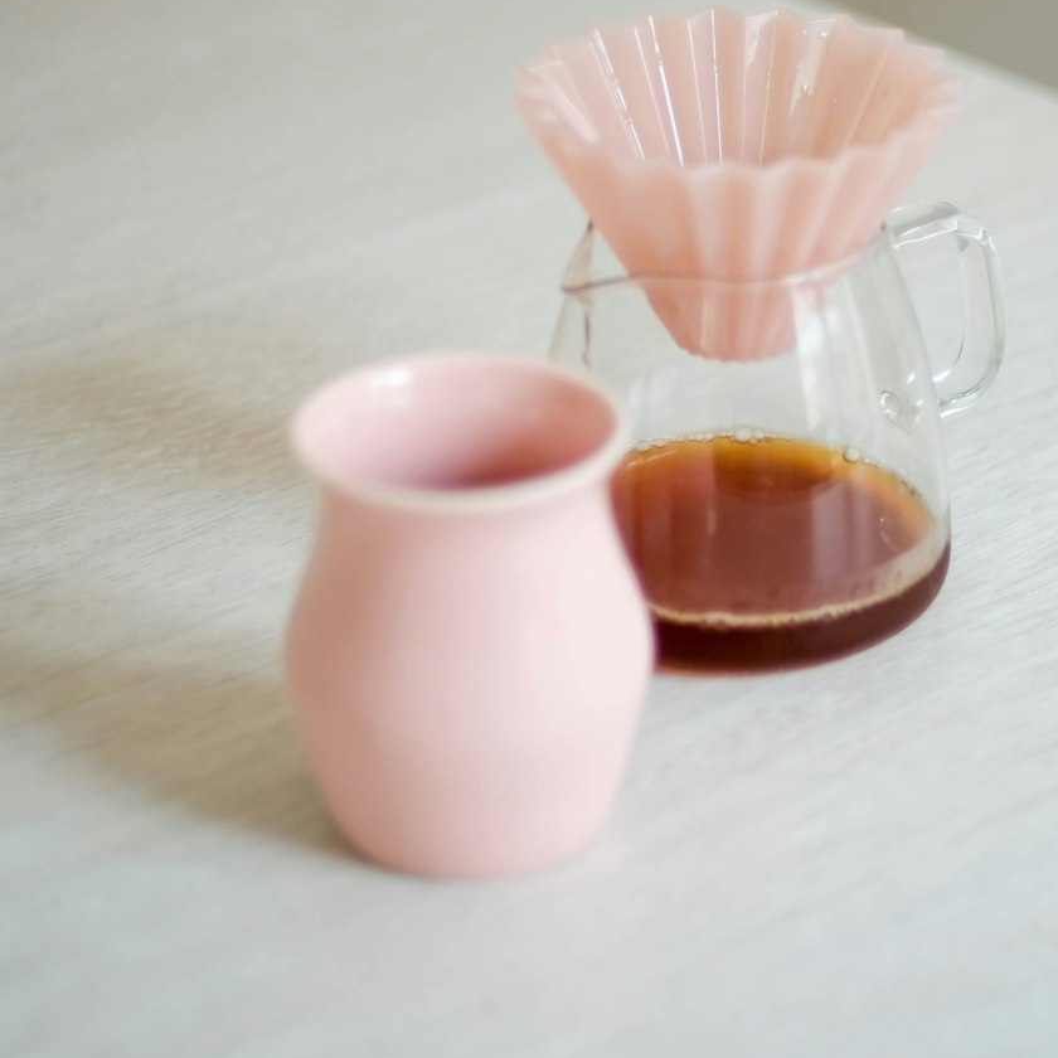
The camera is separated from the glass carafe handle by 0.872m.
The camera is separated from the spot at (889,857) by 0.757m.
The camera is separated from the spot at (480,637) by 0.707m.
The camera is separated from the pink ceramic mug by 0.706m.
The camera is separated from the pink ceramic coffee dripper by 0.844m.
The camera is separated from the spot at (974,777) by 0.783m.
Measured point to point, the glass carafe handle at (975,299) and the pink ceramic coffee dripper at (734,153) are 0.082m apart.
